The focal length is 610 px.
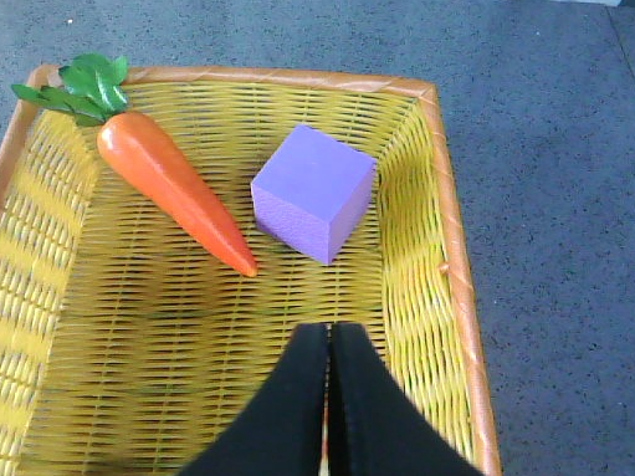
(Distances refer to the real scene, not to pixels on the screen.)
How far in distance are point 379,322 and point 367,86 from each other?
17.0 centimetres

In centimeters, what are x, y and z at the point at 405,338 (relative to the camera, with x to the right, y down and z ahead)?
(5.6, 6.4, 39.0)

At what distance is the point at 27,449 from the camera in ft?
1.181

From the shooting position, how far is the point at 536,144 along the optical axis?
51.2cm

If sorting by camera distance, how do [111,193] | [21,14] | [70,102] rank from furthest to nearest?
1. [21,14]
2. [111,193]
3. [70,102]

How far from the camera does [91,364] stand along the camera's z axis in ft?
1.272

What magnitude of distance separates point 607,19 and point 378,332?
1.369 feet

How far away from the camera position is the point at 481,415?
0.322 metres

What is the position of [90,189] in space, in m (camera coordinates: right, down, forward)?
(-0.164, -0.035, 0.446)

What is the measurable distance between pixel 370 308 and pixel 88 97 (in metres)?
0.238

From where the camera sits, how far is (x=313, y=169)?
1.300 feet

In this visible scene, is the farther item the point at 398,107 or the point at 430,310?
the point at 398,107

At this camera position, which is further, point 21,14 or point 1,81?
point 21,14

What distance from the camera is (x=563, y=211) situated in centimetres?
47.9

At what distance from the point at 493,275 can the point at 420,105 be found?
135 mm

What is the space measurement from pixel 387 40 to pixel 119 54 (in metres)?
0.242

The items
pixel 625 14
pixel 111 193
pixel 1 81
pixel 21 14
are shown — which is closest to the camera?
pixel 111 193

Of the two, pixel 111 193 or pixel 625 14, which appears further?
pixel 625 14

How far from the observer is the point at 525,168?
19.62 inches

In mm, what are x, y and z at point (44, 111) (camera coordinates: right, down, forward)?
(-183, -85, 414)

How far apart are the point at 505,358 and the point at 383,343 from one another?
0.277ft

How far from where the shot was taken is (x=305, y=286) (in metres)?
0.423

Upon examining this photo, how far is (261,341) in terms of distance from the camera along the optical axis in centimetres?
40.1
